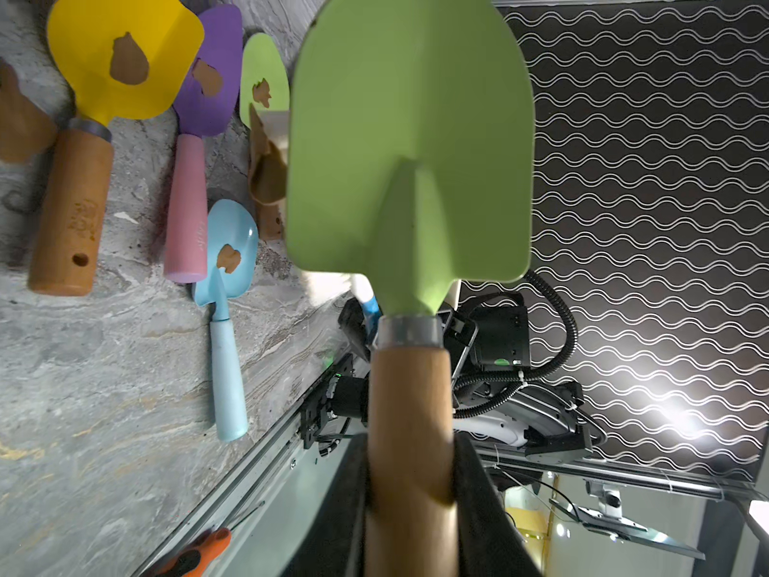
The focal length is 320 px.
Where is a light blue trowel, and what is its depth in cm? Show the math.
Location: (230, 223)
Edge pixels: (216, 430), (229, 200)
Apparent size = √((229 - 216)² + (430 - 200)²) = 230 px
Physical size ≈ 19.3 cm
Distance = focal length · physical size / apparent size = 320 · 19.3 / 230 = 26.9 cm
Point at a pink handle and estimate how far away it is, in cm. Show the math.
Location: (185, 243)
Edge pixels: (185, 134), (185, 282)
Apparent size = 282 - 134 = 148 px
Physical size ≈ 10.3 cm
Distance = focal length · physical size / apparent size = 320 · 10.3 / 148 = 22.3 cm
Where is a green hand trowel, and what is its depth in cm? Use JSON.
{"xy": [410, 183], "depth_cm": 9.6}
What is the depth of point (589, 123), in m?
0.712
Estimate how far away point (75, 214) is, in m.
0.162
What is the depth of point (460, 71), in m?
0.100
